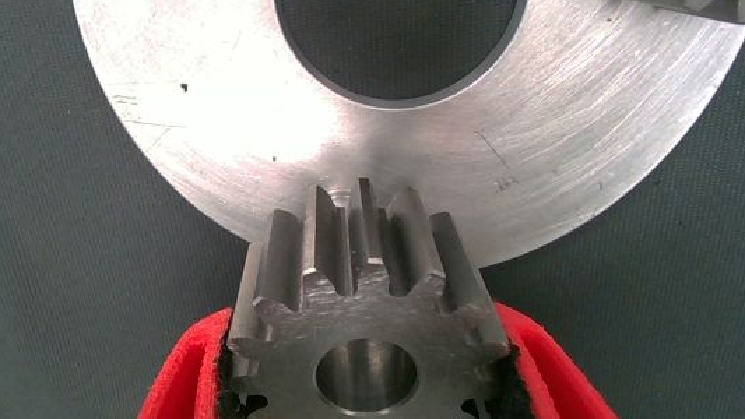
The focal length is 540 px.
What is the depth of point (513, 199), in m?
0.121
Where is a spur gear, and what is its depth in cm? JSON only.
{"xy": [366, 334], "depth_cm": 7.7}
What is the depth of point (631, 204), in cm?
12.6
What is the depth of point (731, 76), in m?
0.113
